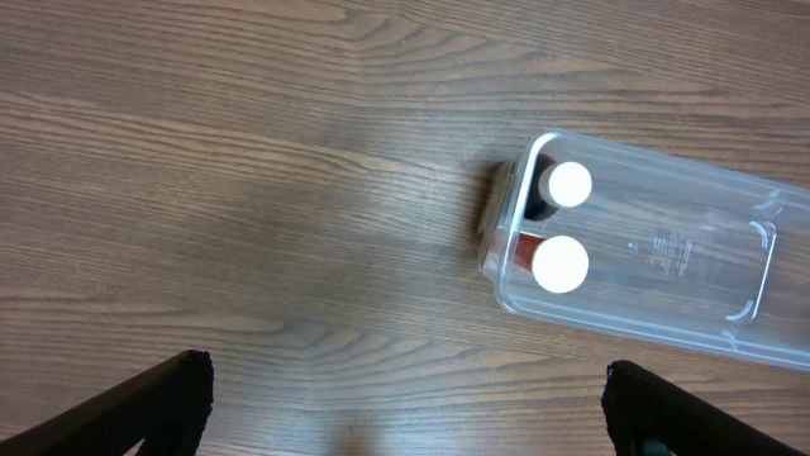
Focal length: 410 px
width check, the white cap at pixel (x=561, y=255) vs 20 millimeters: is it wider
Yes
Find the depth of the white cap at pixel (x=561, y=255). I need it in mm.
Depth: 246 millimeters.
